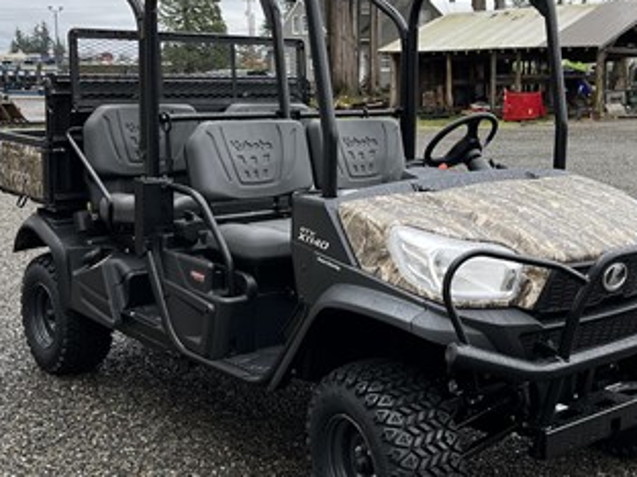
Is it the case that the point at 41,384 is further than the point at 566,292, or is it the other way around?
the point at 41,384

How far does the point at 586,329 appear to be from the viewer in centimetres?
266

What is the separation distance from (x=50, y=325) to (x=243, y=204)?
1468 mm

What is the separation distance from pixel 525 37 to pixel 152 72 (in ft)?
67.5

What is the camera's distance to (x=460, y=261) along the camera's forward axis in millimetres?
2424

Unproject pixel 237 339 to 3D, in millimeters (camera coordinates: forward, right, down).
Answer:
(3428, -291, 369)

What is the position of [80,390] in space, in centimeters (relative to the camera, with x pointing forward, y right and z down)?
(449, -111, 71)

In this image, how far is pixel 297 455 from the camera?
11.9 ft

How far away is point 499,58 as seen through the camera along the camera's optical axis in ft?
84.3

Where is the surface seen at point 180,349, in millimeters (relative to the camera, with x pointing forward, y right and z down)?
(3613, -523, 425)

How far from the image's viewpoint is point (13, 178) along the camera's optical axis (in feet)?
16.4

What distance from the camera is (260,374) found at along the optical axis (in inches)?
128

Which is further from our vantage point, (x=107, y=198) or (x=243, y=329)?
(x=107, y=198)

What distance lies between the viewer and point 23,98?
146 ft

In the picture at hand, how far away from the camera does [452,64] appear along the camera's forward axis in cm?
2695

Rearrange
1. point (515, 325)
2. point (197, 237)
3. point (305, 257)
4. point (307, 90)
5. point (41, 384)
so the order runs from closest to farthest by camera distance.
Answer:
point (515, 325) → point (305, 257) → point (197, 237) → point (41, 384) → point (307, 90)

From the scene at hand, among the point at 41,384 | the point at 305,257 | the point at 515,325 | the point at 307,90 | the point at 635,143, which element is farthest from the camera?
the point at 635,143

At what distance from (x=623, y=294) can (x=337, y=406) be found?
0.95 meters

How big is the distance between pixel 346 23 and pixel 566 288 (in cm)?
2605

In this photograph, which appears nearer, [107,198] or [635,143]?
[107,198]

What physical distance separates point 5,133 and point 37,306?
99 cm

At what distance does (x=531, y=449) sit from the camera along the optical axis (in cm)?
268

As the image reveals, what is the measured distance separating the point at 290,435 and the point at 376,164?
123 centimetres
